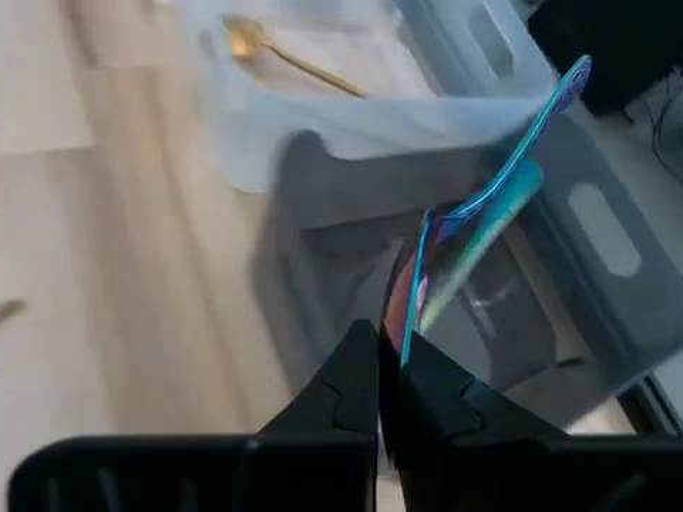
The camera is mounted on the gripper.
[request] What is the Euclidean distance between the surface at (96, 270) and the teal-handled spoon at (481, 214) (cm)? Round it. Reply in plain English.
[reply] Straight-line distance, the surface at (96, 270) to the teal-handled spoon at (481, 214): 21cm.
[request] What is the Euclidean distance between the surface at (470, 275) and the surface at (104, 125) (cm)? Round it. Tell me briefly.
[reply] Straight-line distance, the surface at (470, 275) to the surface at (104, 125): 22cm.
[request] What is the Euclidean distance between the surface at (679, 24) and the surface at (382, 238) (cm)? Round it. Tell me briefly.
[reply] Straight-line distance, the surface at (679, 24) to the surface at (382, 238): 221cm.
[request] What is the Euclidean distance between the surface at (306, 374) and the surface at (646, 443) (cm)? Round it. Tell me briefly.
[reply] Straight-line distance, the surface at (306, 374) to the surface at (646, 443): 20cm.
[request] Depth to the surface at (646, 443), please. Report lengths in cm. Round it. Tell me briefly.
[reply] The surface at (646, 443) is at a depth of 4cm.
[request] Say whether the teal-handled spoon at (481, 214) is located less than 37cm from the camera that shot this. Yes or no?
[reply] Yes
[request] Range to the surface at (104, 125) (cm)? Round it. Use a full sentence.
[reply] Judging by eye, the surface at (104, 125) is 24cm from the camera.
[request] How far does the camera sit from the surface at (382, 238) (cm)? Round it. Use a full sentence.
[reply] Looking through the camera, the surface at (382, 238) is about 27cm away.
